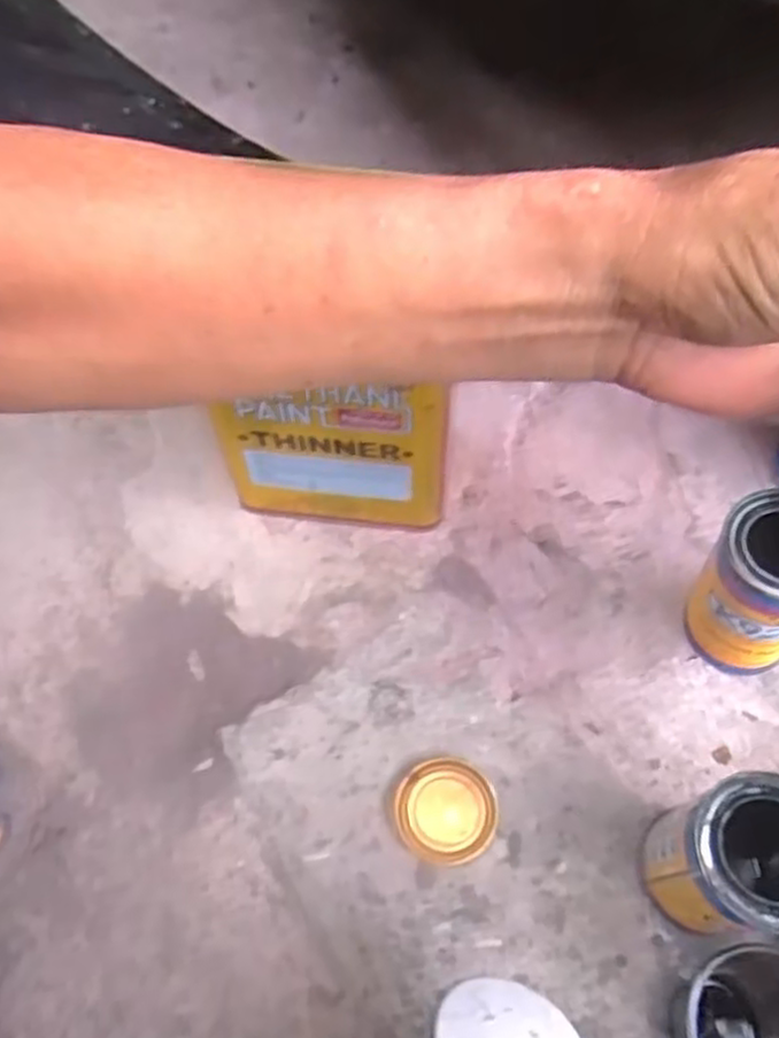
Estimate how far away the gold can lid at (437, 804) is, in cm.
54.1
